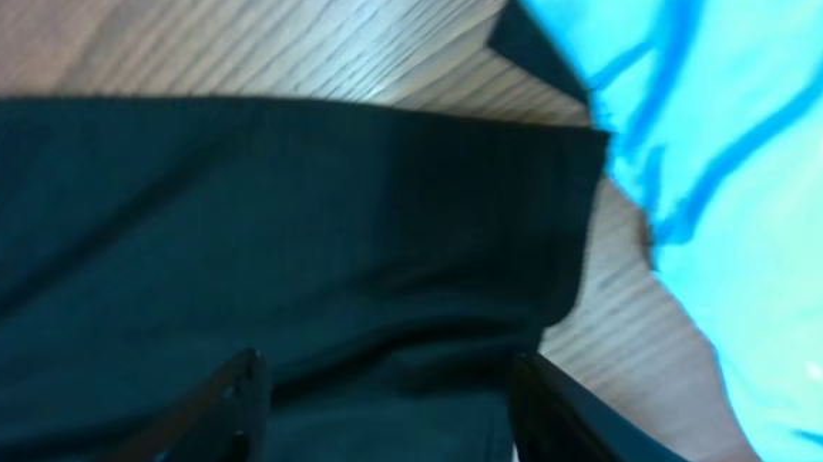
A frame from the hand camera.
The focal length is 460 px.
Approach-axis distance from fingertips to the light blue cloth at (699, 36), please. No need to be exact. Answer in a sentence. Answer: The approach depth from the fingertips to the light blue cloth is about 6 inches.
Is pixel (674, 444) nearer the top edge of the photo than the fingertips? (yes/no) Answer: No.
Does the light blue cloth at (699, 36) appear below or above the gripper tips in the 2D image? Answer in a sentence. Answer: The light blue cloth at (699, 36) appears above the gripper tips in the 2D image.
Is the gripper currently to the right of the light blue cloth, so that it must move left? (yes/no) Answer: no
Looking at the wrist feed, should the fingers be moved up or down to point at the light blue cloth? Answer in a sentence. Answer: In the camera picture, the vertical way to aim at the light blue cloth is up.
